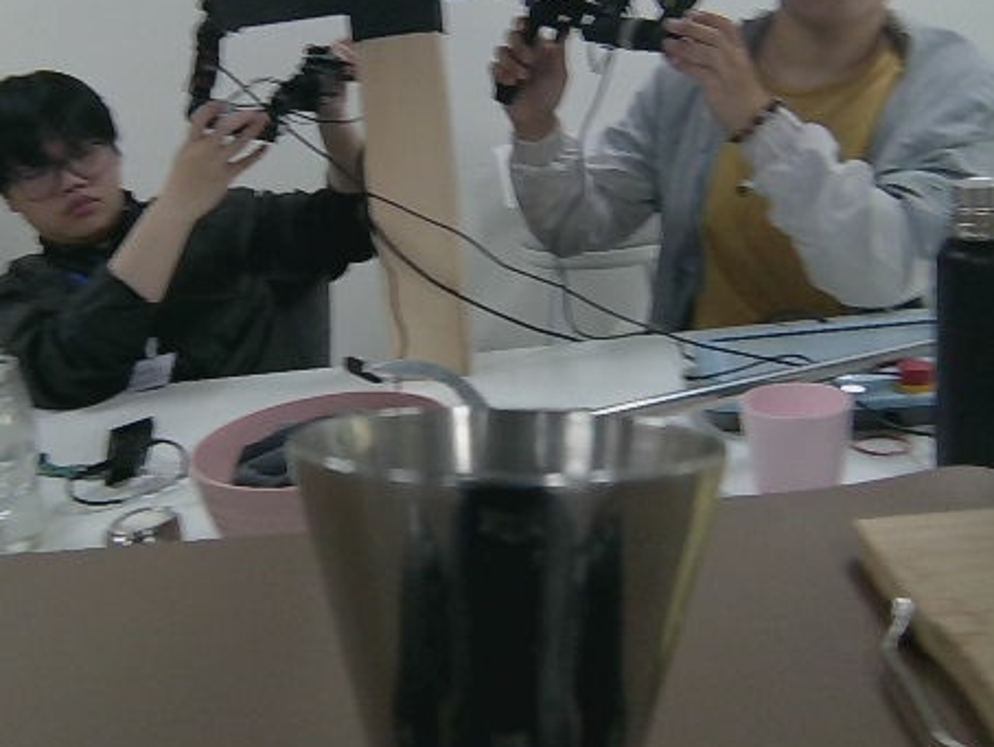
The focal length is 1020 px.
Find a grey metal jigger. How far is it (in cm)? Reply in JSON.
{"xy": [506, 555], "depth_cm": 17.4}
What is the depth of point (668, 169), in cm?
141.8
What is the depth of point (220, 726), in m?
0.42
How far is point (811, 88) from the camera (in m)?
1.27
